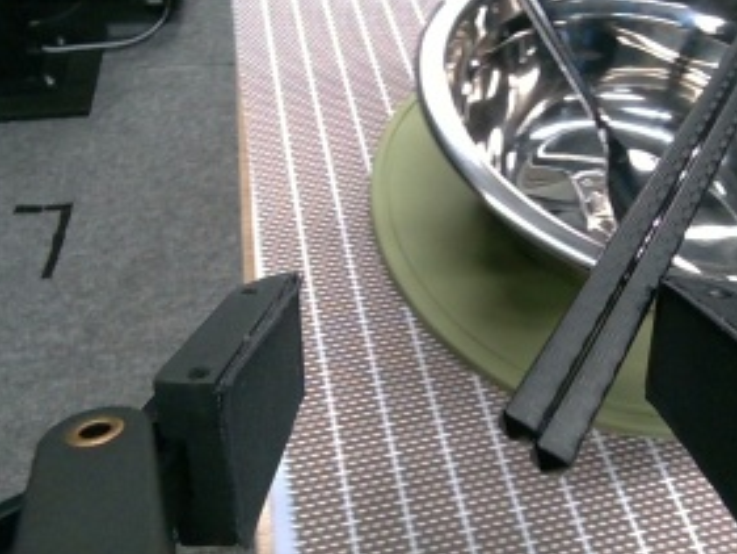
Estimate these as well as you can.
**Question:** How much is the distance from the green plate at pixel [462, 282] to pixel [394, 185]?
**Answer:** Around 4.2 cm, point to point.

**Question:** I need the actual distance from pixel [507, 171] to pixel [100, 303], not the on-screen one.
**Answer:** About 93.0 cm, straight-line.

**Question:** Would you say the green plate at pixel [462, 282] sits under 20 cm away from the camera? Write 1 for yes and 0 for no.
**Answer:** 1

